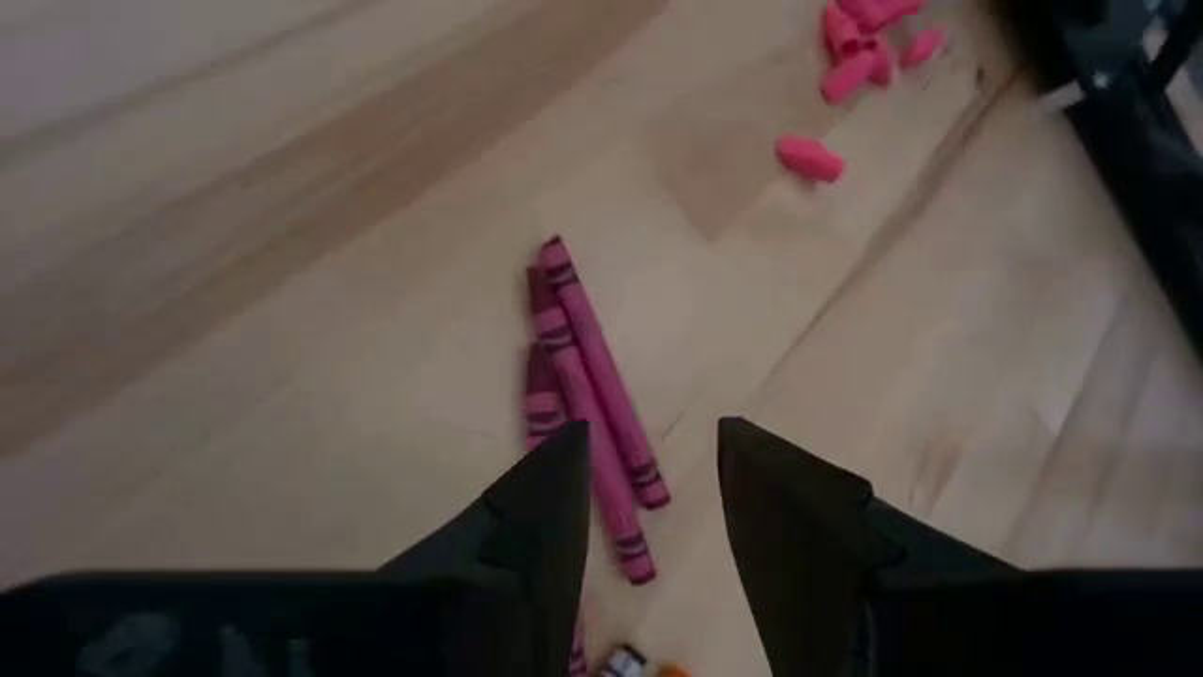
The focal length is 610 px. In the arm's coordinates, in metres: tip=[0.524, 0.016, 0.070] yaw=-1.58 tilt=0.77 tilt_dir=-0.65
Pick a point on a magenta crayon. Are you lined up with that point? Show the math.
Magenta crayon: at (557, 266)
Going straight down, the gripper lands at: (529, 465)
Error right in the image ≈ 0.004 m
Error up in the image ≈ 0.054 m
Image right, in the arm's axes = (cos(yaw), sin(yaw)) = (cos(-1.58), sin(-1.58)) = (-0.009, -1.000)
Image up, in the arm's axes = (-sin(yaw), cos(yaw)) = (1.000, -0.009)
Move = error right · image right + error up · image up = 0.004 · (-0.009, -1.000) + 0.054 · (1.000, -0.009) = (0.054, -0.004) m
Goal = tip + move = (0.524, 0.016) + (0.054, -0.004) = (0.578, 0.012) m
Distance to move = √(0.054² + (-0.004)²) = 0.054 m
Lined up (within 0.02 m)? 0.054 ≥ 0.02, so no
